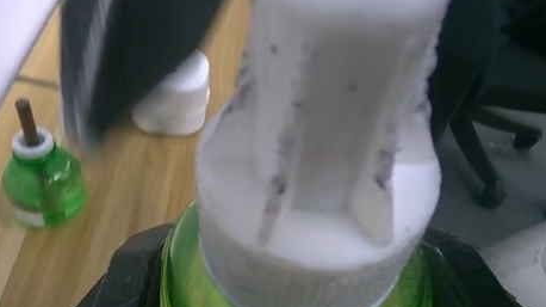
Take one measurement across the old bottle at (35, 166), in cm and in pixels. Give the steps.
Real span ~ 4.2 cm
Opposite edges: (5, 192), (60, 146)
Span in pixels = sqrt((60 - 5)**2 + (192 - 146)**2) = 72 px
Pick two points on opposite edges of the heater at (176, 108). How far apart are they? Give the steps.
Real span ~ 6.0 cm
Opposite edges: (152, 133), (209, 76)
Span in pixels = sqrt((209 - 152)**2 + (133 - 76)**2) = 81 px
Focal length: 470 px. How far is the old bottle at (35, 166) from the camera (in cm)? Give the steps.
Distance = focal length * real span / span in pixels = 470 * 4.2 / 72 = 27.4 cm
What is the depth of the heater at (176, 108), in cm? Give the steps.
Distance = focal length * real span / span in pixels = 470 * 6.0 / 81 = 34.8 cm
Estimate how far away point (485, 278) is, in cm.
6.8
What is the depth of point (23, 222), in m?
0.286
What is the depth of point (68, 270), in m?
0.271
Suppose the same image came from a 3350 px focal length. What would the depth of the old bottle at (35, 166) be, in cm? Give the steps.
Distance = focal length * real span / span in pixels = 3350 * 4.2 / 72 = 195.4 cm
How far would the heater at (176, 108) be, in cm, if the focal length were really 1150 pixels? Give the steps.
Distance = focal length * real span / span in pixels = 1150 * 6.0 / 81 = 85.2 cm
